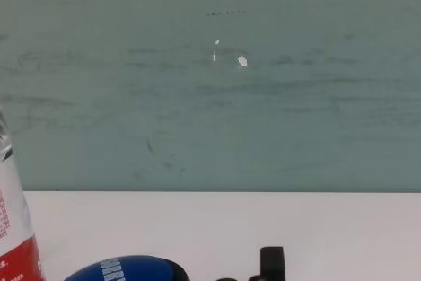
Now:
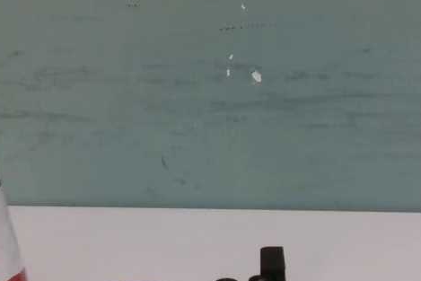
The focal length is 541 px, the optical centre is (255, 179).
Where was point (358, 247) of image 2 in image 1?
[342, 224]
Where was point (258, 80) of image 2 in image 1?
[244, 65]
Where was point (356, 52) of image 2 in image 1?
[340, 38]
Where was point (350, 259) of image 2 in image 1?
[335, 235]
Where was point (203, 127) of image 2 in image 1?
[189, 111]
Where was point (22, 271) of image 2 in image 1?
[34, 236]
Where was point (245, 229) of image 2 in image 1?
[232, 210]
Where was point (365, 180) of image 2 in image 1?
[348, 162]
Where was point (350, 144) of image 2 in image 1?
[333, 128]
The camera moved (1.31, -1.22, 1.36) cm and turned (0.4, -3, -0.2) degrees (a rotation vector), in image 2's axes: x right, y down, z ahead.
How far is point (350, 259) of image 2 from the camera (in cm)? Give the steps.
Match in image 1: (335, 235)
Lens distortion: small
Without the rotation = (335, 235) rotated by (-0.4, 3, 0.2) degrees = (364, 240)
Disparity in y = 240 - 259 = -19 px
Pixels from centre = 240 - 179 = 61 px
Depth = (focal length * move down - pixels from centre * move ahead) / disparity = (541 * (-1.22) - 61 * 1.36) / (-19) = (-660.02 - 82.96) / (-19) = -742.98 / (-19) = 39.1 cm
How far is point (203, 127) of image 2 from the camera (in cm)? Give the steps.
Match in image 1: (189, 111)
Lens distortion: small
Without the rotation = (189, 111) rotated by (-0.4, 3, 0.2) degrees = (218, 115)
Disparity in x = 218 - 203 = 15 px
Pixels from centre = 218 - 255 = -37 px
Depth = (focal length * move right - pixels from centre * move ahead) / disparity = (541 * 1.31 - (-37) * 1.36) / 15 = (708.71 - (-50.32)) / 15 = 759.03 / 15 = 50.6 cm
